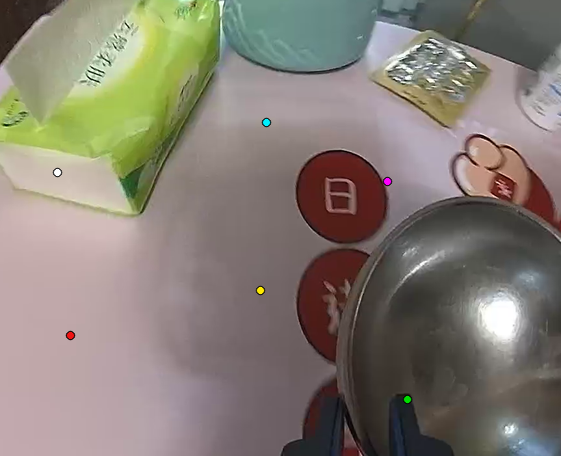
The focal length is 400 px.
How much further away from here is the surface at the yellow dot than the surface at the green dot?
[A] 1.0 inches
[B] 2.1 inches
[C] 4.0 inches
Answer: C
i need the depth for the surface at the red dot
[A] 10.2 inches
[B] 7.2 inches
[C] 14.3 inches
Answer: B
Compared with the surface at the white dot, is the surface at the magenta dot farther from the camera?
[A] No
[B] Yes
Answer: B
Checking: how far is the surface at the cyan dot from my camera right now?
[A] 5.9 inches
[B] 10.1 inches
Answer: B
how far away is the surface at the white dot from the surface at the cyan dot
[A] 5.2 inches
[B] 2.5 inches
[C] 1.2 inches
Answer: A
